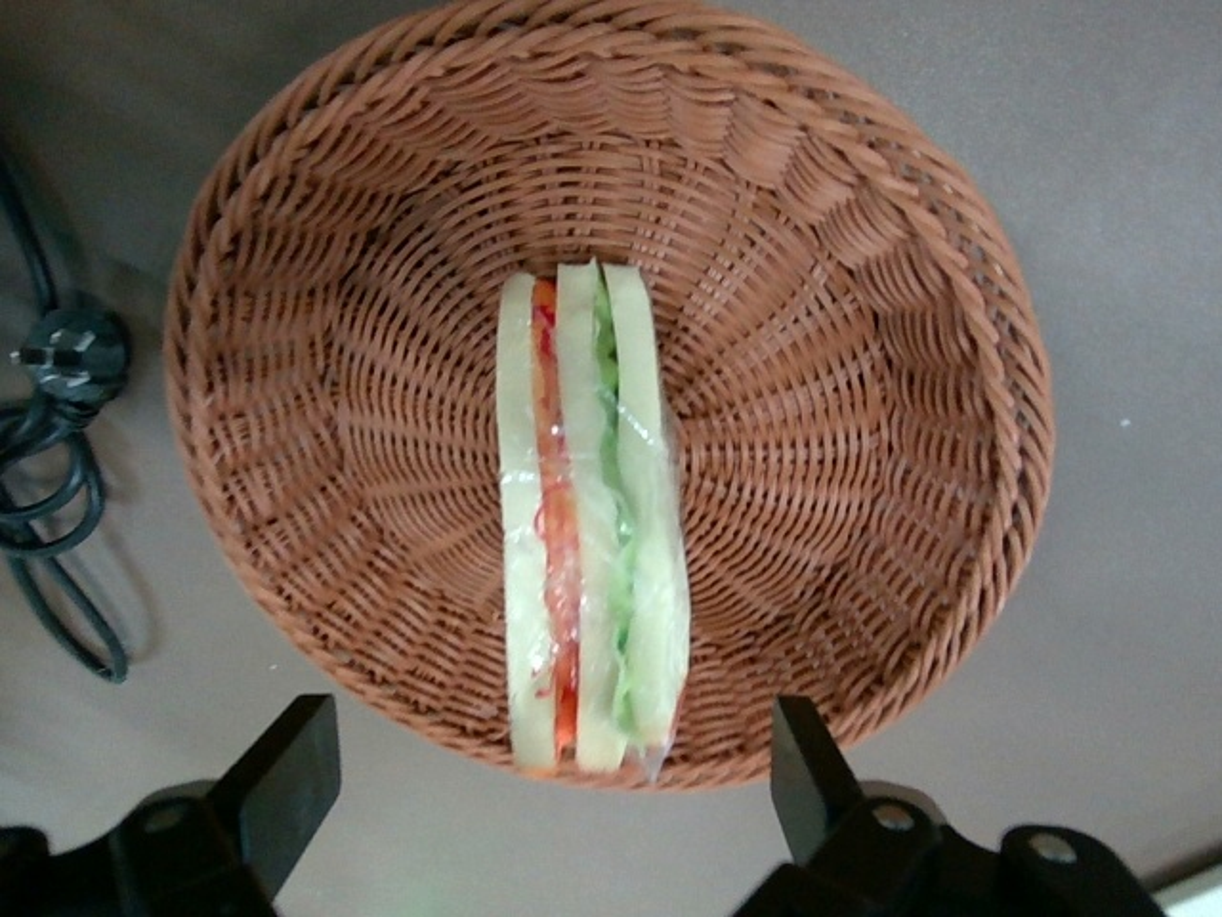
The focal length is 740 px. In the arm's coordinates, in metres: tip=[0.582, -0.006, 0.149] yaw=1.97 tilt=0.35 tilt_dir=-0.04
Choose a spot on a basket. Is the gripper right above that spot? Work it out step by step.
Basket: pixel (898, 342)
Going straight down, the gripper lands at: (599, 570)
Offset right in the picture ≈ 0.088 m
Offset up in the picture ≈ 0.046 m
Picture right, in the arm's axes = (cos(yaw), sin(yaw)) = (cos(1.97), sin(1.97)) = (-0.389, 0.921)
Picture up, in the arm's axes = (-sin(yaw), cos(yaw)) = (-0.921, -0.389)
Move = offset right × picture right + offset up × picture up = 0.088 × (-0.389, 0.921) + 0.046 × (-0.921, -0.389) = (-0.077, 0.063) m
New position = tip + move = (0.582, -0.006) + (-0.077, 0.063) = (0.505, 0.057) m
Distance to move = √((-0.077)² + 0.063²) = 0.099 m
Lined up (within 0.02 m)? 0.099 ≥ 0.02, so no
